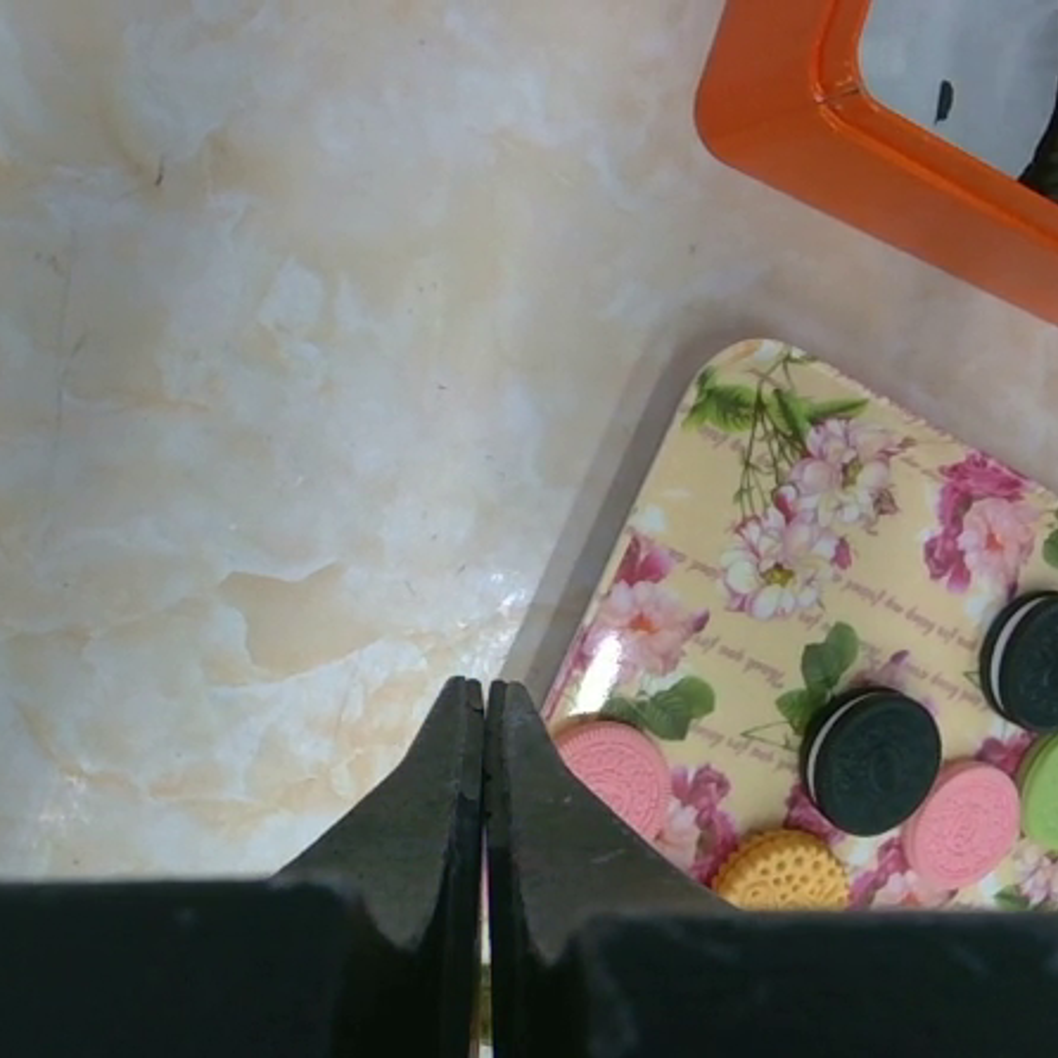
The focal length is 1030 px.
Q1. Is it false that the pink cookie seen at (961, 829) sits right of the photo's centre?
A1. no

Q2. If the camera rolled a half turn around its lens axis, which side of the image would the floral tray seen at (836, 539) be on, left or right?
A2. left

